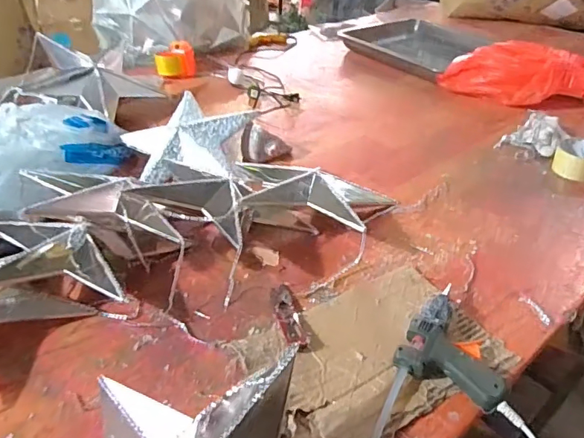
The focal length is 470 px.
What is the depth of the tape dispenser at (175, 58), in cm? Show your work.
Endpoints: (154, 60), (195, 60)
Real span ≈ 11.3 cm
Span in the image = 195 − 154 = 41 px
Depth = focal length × real span ÷ span in the image = 470 × 11.3 ÷ 41 = 129.5 cm
